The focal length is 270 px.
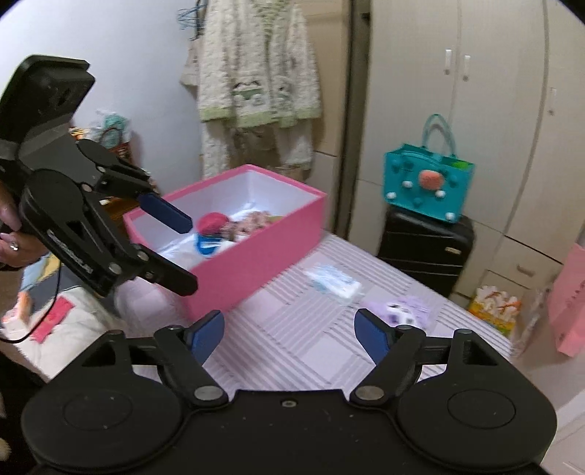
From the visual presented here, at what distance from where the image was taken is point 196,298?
31.8 centimetres

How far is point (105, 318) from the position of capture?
2.265 feet

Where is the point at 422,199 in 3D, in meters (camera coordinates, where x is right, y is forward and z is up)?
(0.452, 0.829, 0.179)

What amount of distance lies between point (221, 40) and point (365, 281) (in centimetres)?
92.4

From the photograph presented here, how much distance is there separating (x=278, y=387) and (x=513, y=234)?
41.87 inches

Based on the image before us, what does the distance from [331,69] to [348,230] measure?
0.794 m

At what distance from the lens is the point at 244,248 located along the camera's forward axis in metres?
0.347

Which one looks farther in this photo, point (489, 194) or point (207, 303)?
point (489, 194)

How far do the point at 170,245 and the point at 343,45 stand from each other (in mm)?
1095

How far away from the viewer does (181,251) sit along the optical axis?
478mm

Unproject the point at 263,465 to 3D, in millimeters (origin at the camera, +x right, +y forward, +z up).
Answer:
(-4, 38, -38)

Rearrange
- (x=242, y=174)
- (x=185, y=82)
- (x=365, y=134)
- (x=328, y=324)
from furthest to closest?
(x=185, y=82)
(x=365, y=134)
(x=242, y=174)
(x=328, y=324)

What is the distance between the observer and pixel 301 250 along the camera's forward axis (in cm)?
46.5

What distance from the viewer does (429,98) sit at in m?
0.777

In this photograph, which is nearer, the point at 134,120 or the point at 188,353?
the point at 188,353

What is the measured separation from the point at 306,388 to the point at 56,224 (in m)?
0.293

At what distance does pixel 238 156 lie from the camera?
155.7 cm

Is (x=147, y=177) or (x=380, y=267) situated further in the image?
(x=380, y=267)

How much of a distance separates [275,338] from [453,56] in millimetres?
1036

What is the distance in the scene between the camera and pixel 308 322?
370 millimetres

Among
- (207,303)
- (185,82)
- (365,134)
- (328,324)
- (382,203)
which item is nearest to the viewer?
(207,303)

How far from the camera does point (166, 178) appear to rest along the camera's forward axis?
1.475 meters

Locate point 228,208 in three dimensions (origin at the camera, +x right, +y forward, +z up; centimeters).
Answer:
(-12.5, 55.7, 9.3)
